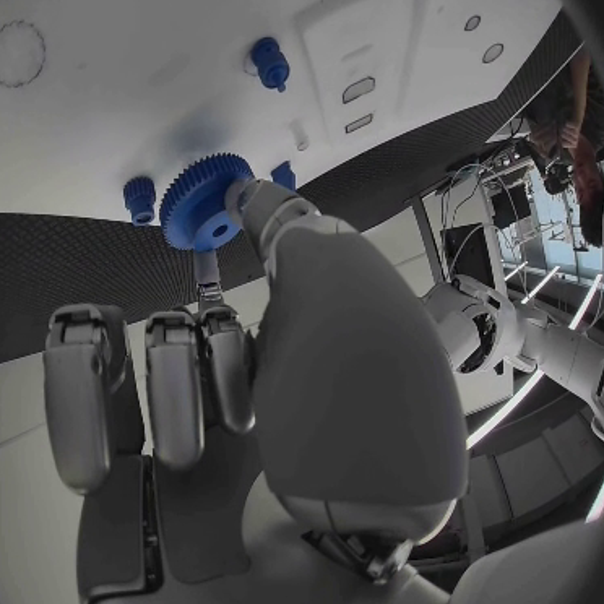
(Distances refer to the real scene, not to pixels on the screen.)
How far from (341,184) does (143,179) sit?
278 mm

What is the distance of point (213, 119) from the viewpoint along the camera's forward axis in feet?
0.34

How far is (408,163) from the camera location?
34.3 centimetres

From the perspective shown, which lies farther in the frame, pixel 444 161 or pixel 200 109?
pixel 444 161

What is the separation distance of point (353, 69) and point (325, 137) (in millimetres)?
68

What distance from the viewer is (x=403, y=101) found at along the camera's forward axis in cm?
14.9

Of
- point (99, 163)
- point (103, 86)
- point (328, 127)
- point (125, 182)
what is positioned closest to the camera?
point (103, 86)

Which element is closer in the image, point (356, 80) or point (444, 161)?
point (356, 80)

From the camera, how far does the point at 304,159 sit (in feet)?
0.65

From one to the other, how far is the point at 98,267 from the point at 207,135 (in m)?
0.20

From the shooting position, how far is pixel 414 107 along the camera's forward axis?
16.1 cm

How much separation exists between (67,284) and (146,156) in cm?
20.9

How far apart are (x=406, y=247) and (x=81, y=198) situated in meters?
1.46

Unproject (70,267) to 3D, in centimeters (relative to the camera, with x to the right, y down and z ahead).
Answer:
(-23.7, -2.7, 14.3)

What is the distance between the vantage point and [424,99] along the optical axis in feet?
0.50

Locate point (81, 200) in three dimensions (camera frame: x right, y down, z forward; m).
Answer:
(-0.140, -0.053, 0.088)

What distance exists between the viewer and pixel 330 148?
7.60 inches

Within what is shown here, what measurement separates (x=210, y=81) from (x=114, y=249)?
18.4 centimetres

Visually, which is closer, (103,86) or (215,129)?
(103,86)

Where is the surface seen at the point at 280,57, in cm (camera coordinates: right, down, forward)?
(-0.6, -9.0, 7.6)

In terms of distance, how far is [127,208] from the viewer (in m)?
0.11

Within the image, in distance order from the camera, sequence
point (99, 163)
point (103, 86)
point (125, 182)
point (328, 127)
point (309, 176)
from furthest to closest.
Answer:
point (309, 176)
point (328, 127)
point (125, 182)
point (99, 163)
point (103, 86)

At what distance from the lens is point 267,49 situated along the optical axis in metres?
0.07
